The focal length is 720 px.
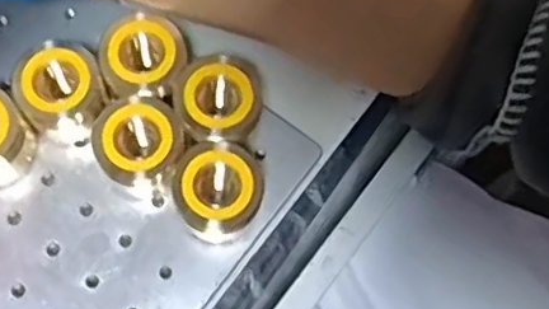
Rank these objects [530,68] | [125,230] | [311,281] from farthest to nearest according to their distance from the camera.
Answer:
[311,281] → [125,230] → [530,68]

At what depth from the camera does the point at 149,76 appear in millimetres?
335

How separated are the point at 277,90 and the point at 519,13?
122 millimetres

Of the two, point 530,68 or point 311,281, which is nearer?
point 530,68

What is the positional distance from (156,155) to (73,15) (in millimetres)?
105

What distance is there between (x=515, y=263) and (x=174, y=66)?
285 millimetres

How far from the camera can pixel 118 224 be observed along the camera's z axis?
0.346 metres

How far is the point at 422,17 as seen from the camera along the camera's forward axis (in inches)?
13.18

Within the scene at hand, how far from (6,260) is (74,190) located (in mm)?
46

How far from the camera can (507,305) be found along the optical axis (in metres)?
0.487

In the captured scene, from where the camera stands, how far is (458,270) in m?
0.490

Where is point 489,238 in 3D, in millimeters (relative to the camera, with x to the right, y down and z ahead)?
(145, 57, 500)

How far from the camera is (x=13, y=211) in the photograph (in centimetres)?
34.2

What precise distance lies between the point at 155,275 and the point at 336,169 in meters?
0.138

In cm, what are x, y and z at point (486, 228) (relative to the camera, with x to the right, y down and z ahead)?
(14.3, 5.1, 50.3)

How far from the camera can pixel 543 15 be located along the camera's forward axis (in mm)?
314

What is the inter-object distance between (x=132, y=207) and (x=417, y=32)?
158 mm

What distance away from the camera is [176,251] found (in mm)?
346

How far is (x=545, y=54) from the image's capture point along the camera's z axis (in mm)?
309

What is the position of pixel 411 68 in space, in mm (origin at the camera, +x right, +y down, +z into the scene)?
(64, -41, 353)

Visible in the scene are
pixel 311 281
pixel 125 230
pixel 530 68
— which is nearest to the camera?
pixel 530 68

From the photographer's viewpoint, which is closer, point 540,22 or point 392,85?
point 540,22
